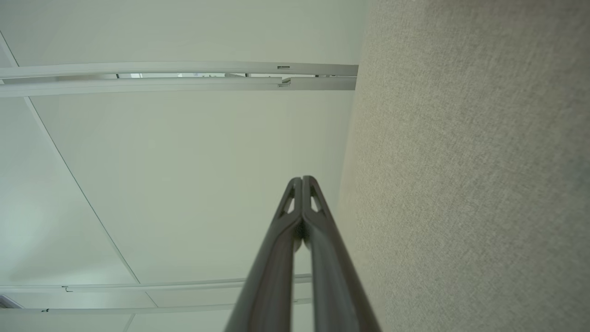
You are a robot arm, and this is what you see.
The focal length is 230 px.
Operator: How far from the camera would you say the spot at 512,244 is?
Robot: Around 127 mm.
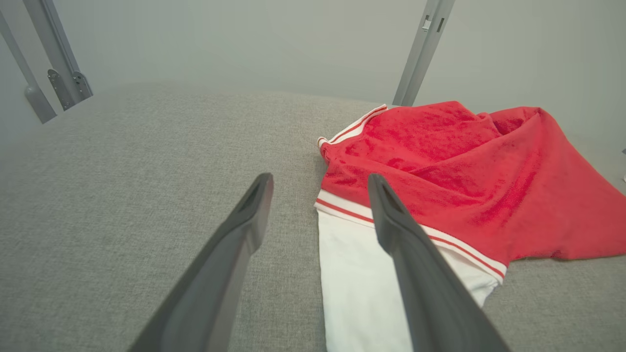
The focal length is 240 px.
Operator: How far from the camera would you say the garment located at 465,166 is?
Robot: Around 252 mm.
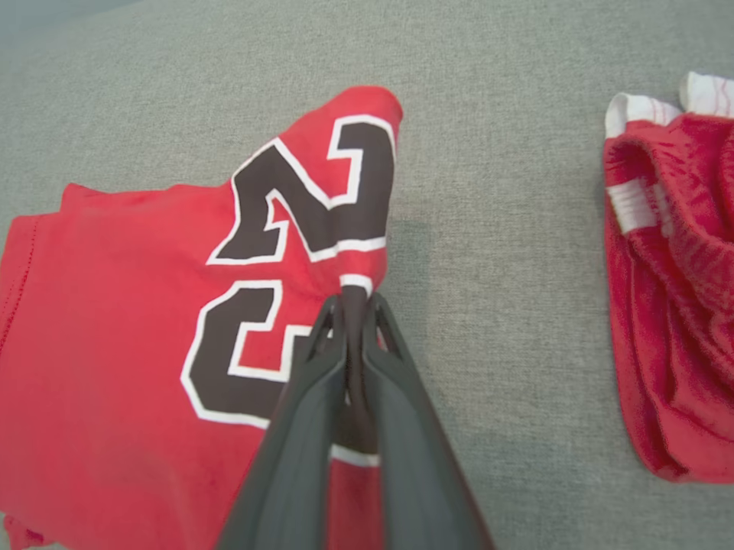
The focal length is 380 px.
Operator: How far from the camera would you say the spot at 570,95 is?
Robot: Around 189 mm.
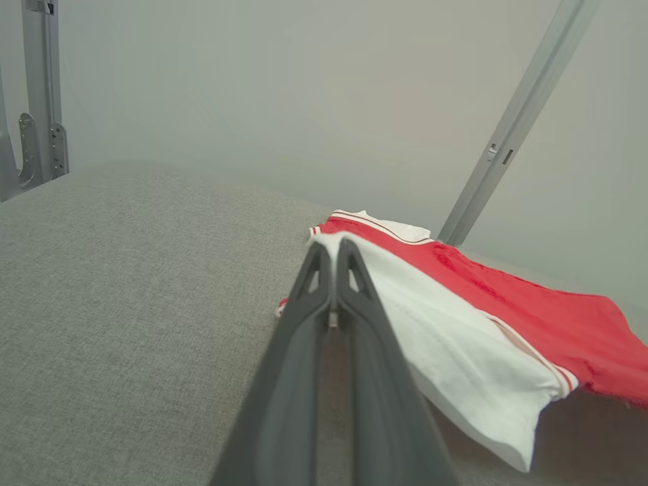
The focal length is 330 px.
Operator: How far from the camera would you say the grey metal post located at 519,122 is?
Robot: Around 691 mm.
